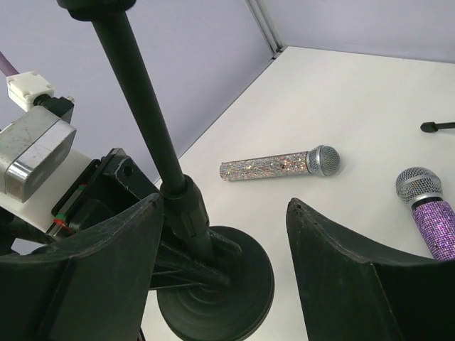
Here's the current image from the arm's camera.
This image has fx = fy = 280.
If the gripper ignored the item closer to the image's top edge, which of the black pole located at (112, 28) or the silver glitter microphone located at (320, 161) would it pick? the silver glitter microphone
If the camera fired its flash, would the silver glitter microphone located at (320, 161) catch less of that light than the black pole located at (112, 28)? yes
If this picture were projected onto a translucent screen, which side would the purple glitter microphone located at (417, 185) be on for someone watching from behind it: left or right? left
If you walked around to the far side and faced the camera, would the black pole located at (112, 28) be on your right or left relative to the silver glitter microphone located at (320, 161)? right
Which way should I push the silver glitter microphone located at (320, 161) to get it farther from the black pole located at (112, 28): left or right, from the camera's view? right
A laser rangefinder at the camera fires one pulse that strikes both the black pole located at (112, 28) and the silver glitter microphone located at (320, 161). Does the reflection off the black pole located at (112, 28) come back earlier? yes
